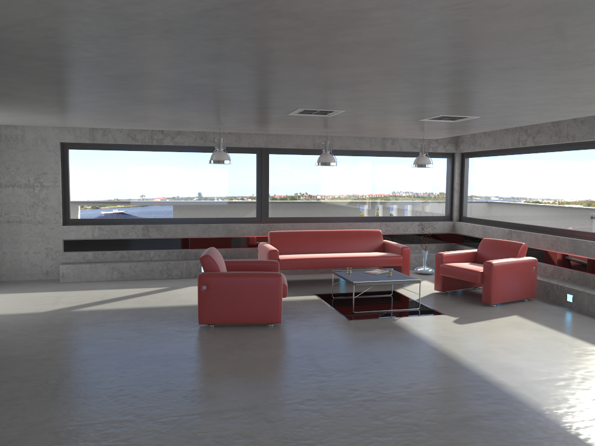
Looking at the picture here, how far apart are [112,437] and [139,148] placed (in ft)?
22.4

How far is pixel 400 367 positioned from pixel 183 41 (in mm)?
3611

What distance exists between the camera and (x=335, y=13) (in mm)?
2539

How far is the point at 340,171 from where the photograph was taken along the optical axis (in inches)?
419

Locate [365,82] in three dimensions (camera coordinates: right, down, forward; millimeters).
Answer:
(567, -1175, 4315)

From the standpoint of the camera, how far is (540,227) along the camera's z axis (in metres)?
8.84

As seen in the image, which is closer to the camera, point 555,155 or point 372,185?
point 555,155

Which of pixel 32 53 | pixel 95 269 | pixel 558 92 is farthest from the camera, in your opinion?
pixel 95 269

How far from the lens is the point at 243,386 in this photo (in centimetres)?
455

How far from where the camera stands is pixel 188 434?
3.69 metres

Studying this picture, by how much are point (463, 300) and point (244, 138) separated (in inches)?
196

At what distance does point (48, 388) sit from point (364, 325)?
3.64 m

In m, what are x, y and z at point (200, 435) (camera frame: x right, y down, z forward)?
(-0.69, 1.51, 3.66)

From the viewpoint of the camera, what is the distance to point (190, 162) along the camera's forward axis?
9.89 metres

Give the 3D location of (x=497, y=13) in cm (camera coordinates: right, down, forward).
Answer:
(98, -103, 252)

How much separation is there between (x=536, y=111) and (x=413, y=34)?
367 cm

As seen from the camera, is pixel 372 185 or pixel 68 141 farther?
pixel 372 185

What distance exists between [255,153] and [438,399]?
6777 mm

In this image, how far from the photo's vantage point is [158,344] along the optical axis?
5697 mm

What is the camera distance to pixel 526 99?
16.7 feet

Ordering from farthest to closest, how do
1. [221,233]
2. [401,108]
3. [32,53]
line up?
[221,233] > [401,108] > [32,53]

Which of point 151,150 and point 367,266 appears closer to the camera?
point 367,266

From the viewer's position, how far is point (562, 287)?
25.2ft
